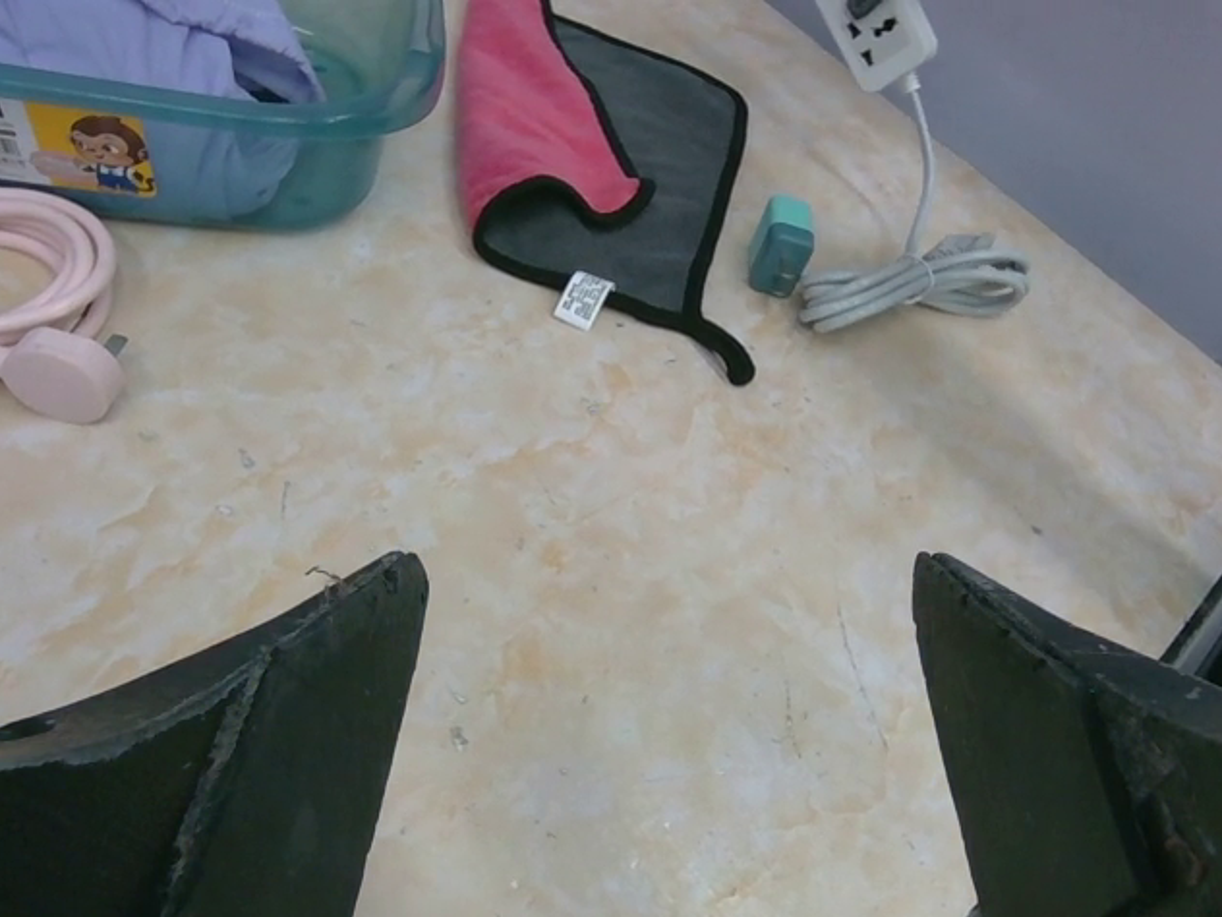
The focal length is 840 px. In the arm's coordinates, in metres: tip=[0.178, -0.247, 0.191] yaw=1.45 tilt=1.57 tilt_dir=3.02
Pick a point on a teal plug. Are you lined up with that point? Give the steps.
Teal plug: pixel (782, 242)
Spot straight below the gripper: (524, 848)
Gap right in the picture ~ 0.104 m
Gap up in the picture ~ 0.320 m
Picture right, in the arm's axes = (cos(yaw), sin(yaw)) = (cos(1.45), sin(1.45)) = (0.121, 0.993)
Picture up, in the arm's axes = (-sin(yaw), cos(yaw)) = (-0.993, 0.121)
Move = gap right * picture right + gap up * picture up = 0.104 * (0.121, 0.993) + 0.320 * (-0.993, 0.121) = (-0.305, 0.142) m
Goal = tip + move = (0.178, -0.247) + (-0.305, 0.142) = (-0.127, -0.105) m
Distance to move = sqrt((-0.305)**2 + 0.142**2) = 0.336 m
Lined up (within 0.02 m)? 0.336 >= 0.02, so no
